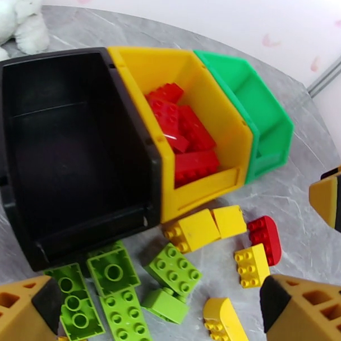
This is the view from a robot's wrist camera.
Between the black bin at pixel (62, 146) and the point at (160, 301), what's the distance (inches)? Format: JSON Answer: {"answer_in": 7.1}
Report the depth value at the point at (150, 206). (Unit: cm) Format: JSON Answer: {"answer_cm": 19.1}
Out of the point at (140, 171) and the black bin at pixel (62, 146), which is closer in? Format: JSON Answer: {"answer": "point at (140, 171)"}
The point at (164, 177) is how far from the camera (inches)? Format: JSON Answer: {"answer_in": 7.4}
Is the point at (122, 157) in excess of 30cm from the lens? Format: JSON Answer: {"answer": false}
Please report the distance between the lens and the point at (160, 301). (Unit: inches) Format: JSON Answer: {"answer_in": 6.8}
